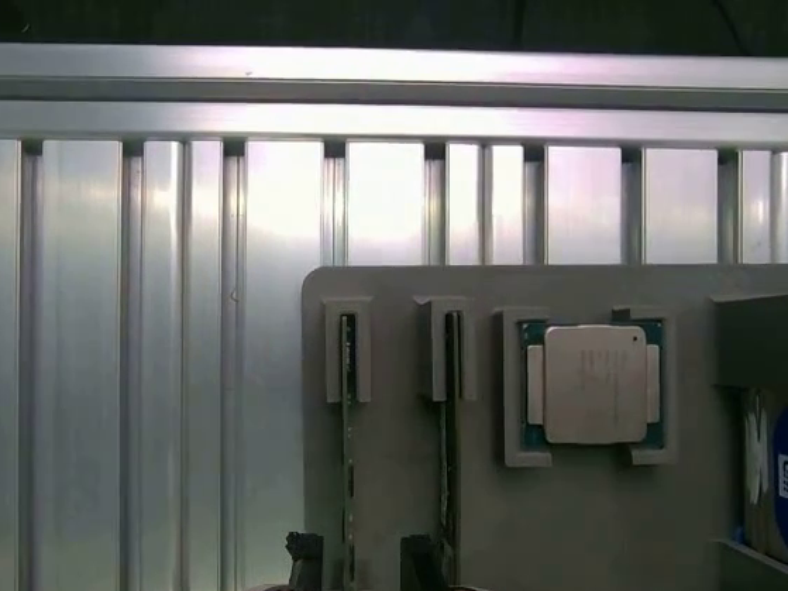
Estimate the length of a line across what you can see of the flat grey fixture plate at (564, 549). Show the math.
Physical size ~ 16.9 cm
Opposite edges: (307, 469), (741, 468)
Size in pixels = sqrt((741 - 307)**2 + (469 - 468)**2) = 434 px
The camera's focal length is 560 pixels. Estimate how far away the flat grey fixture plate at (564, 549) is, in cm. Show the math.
Depth = focal length * physical size / size in pixels = 560 * 16.9 / 434 = 21.8 cm
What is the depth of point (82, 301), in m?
0.22
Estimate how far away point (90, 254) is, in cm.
21.7
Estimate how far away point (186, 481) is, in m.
0.22
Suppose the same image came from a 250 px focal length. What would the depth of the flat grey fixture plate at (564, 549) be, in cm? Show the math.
Depth = focal length * physical size / size in pixels = 250 * 16.9 / 434 = 9.7 cm
